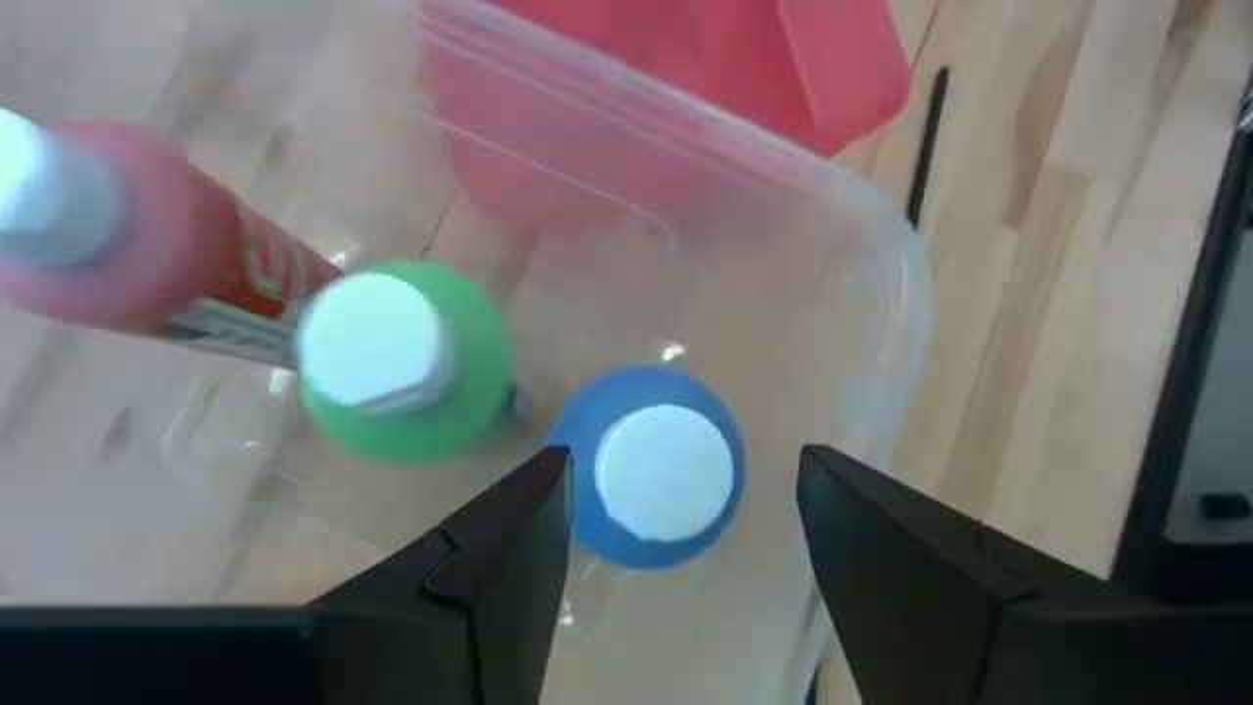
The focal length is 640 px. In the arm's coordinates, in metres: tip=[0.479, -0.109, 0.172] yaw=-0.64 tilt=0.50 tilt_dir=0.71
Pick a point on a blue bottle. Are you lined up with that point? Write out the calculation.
Blue bottle: pixel (647, 470)
Going straight down, the gripper lands at: (674, 466)
Gap right in the picture: about -0.006 m
Gap up in the picture: about -0.001 m
Picture right, in the arm's axes = (cos(yaw), sin(yaw)) = (cos(-0.64), sin(-0.64)) = (0.802, -0.597)
Picture up, in the arm's axes = (-sin(yaw), cos(yaw)) = (0.597, 0.802)
Move = gap right * picture right + gap up * picture up = -0.006 * (0.802, -0.597) + (-0.001) * (0.597, 0.802) = (-0.005, 0.003) m
New position = tip + move = (0.479, -0.109) + (-0.005, 0.003) = (0.474, -0.106) m
Distance to move = sqrt((-0.005)^2 + 0.003^2) = 0.006 m
Lined up (within 0.02 m)? 0.006 < 0.02, so yes
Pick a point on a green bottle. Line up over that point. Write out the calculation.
Green bottle: pixel (402, 363)
Going straight down, the gripper lands at: (674, 466)
Gap right in the picture: about -0.054 m
Gap up in the picture: about 0.020 m
Picture right, in the arm's axes = (cos(yaw), sin(yaw)) = (cos(-0.64), sin(-0.64)) = (0.802, -0.597)
Picture up, in the arm's axes = (-sin(yaw), cos(yaw)) = (0.597, 0.802)
Move = gap right * picture right + gap up * picture up = -0.054 * (0.802, -0.597) + 0.020 * (0.597, 0.802) = (-0.031, 0.048) m
New position = tip + move = (0.479, -0.109) + (-0.031, 0.048) = (0.448, -0.061) m
Distance to move = sqrt((-0.031)^2 + 0.048^2) = 0.057 m
Lined up before moving (within 0.02 m)? 0.057 >= 0.02, so no
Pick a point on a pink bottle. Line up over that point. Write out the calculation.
Pink bottle: pixel (136, 224)
Going straight down, the gripper lands at: (674, 466)
Gap right in the picture: about -0.119 m
Gap up in the picture: about 0.054 m
Picture right, in the arm's axes = (cos(yaw), sin(yaw)) = (cos(-0.64), sin(-0.64)) = (0.802, -0.597)
Picture up, in the arm's axes = (-sin(yaw), cos(yaw)) = (0.597, 0.802)
Move = gap right * picture right + gap up * picture up = -0.119 * (0.802, -0.597) + 0.054 * (0.597, 0.802) = (-0.063, 0.114) m
New position = tip + move = (0.479, -0.109) + (-0.063, 0.114) = (0.416, 0.005) m
Distance to move = sqrt((-0.063)^2 + 0.114^2) = 0.130 m
Lined up before moving (within 0.02 m)? 0.130 >= 0.02, so no
